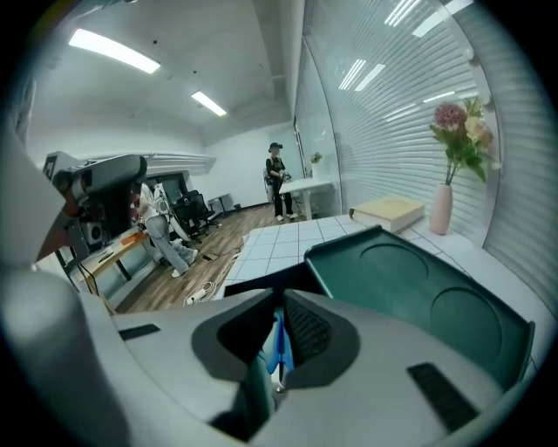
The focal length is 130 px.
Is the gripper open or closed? The gripper looks nearly closed, with its dark fingertips close together around something blue.
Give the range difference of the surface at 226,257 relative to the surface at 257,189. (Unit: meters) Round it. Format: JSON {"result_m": -2.4}
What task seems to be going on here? The gripper seems to be handling a small blue item beside a dark green tray on a table.
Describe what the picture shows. A wrist camera view shows a gripper over a white tiled table with a dark green tray, a pale yellow book-like object and a pink vase of flowers, while people stand further back in a bright room with a wood-look floor.
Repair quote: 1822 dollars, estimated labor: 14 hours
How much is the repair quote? 1822 dollars
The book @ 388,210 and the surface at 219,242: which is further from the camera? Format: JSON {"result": "surface at 219,242"}
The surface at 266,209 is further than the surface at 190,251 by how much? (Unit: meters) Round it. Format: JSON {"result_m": 2.2}
